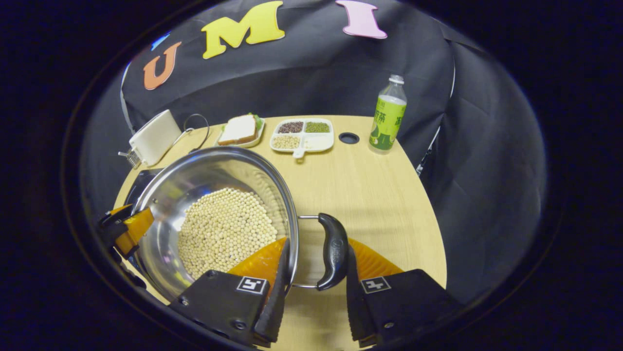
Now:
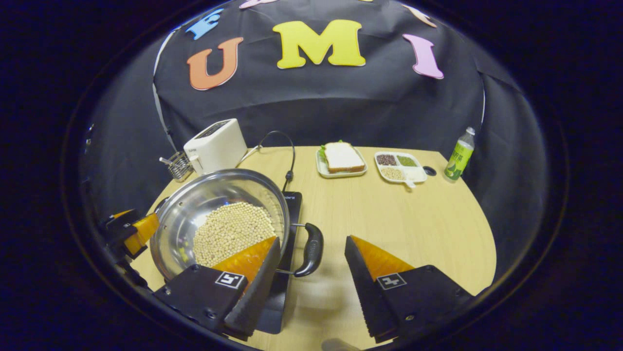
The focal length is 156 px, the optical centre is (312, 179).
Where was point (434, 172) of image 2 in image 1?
[356, 140]
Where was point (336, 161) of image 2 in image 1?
[229, 134]
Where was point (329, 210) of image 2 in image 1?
hidden
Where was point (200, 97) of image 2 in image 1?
[151, 95]
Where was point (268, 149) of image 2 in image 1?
[195, 131]
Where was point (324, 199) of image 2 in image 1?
hidden
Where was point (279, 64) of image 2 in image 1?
[204, 56]
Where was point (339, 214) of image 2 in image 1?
hidden
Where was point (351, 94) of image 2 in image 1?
[269, 67]
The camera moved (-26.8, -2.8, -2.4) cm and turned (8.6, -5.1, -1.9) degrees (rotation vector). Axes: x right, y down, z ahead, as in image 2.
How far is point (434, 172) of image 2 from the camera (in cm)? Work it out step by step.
Match in image 1: (356, 140)
Lens distortion: too large to triangulate
Depth by eye ≈ 42.6 cm
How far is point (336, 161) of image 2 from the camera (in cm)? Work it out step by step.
Match in image 1: (229, 134)
Lens distortion: too large to triangulate
Depth by eye ≈ 44.2 cm
